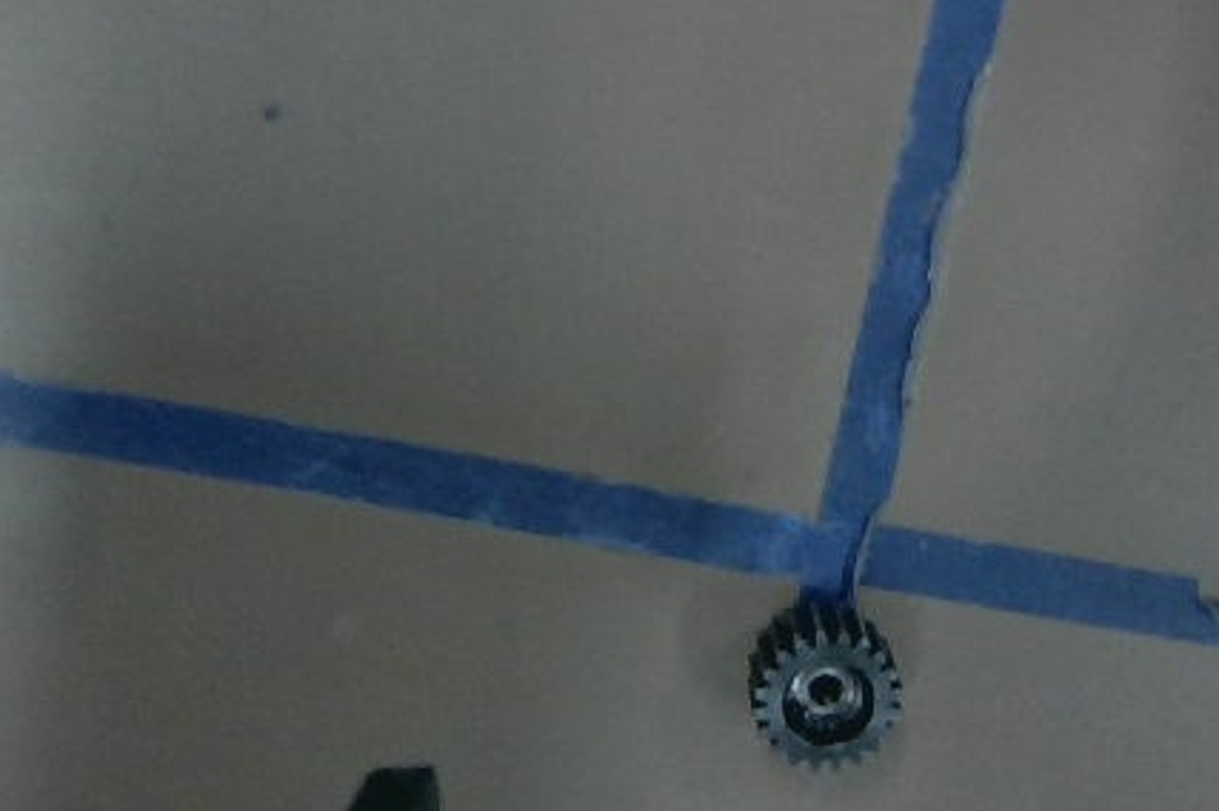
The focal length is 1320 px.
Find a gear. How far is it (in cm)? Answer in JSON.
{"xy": [820, 666], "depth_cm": 19.1}
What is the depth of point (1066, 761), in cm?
20.5
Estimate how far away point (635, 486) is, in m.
0.195
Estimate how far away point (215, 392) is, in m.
0.190
